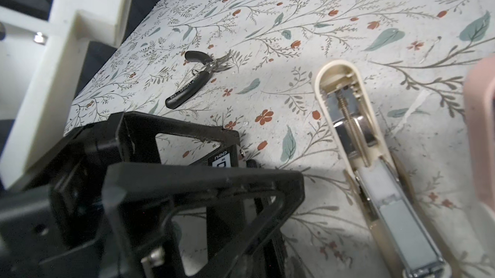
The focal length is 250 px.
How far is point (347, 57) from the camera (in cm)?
21.9
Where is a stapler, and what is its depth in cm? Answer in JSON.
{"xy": [418, 256], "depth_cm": 10.5}
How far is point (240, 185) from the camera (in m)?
0.097
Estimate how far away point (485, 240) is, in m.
0.105
